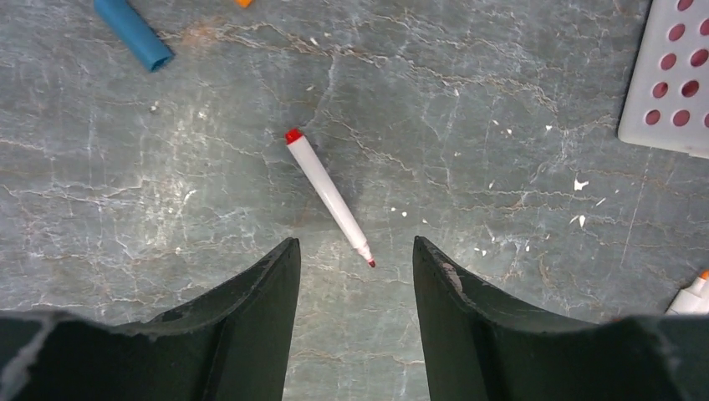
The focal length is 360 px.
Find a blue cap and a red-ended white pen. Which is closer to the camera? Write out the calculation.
Blue cap: pixel (151, 52), depth ≈ 15.0 cm
Red-ended white pen: pixel (298, 145), depth ≈ 17.5 cm
Compare the depths: 15.0 < 17.5
Closer to the camera: blue cap
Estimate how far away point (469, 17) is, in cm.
18.6
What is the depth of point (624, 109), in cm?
21.8
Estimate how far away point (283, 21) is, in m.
0.167
